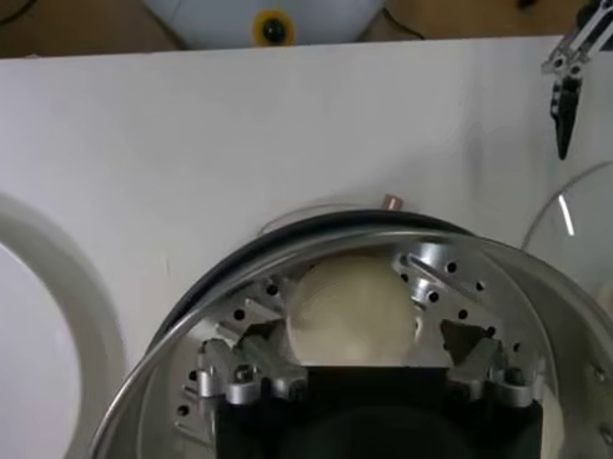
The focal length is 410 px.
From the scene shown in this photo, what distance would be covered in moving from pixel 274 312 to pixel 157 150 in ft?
0.648

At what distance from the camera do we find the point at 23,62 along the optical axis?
0.358 metres

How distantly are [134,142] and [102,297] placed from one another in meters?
0.142

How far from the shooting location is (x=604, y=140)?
411 millimetres

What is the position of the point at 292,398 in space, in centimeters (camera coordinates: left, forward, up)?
(0.4, 14.3, -5.9)

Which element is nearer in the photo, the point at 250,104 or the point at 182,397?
the point at 182,397

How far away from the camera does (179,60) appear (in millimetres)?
368

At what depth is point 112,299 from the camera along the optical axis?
388 millimetres

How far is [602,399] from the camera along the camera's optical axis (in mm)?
225

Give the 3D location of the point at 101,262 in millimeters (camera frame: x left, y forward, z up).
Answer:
(181, 383, -30)

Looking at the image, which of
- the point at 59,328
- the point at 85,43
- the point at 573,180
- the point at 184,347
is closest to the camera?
the point at 184,347

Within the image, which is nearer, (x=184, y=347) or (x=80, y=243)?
(x=184, y=347)

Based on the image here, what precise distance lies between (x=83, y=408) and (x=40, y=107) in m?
0.262

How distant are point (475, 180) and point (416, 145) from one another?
7.3 cm

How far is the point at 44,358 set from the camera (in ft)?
1.210

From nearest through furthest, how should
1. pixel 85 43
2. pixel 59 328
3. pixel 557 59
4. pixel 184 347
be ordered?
1. pixel 184 347
2. pixel 557 59
3. pixel 59 328
4. pixel 85 43

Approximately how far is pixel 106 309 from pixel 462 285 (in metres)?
0.313

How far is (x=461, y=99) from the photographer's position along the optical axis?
393mm

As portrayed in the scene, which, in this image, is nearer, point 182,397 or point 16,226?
point 182,397

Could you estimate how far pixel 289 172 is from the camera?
386 mm

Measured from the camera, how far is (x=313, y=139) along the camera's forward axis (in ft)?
1.262

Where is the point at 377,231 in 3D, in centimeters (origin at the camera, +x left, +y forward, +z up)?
(-3.6, 20.3, -0.1)

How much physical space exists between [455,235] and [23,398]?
393 millimetres
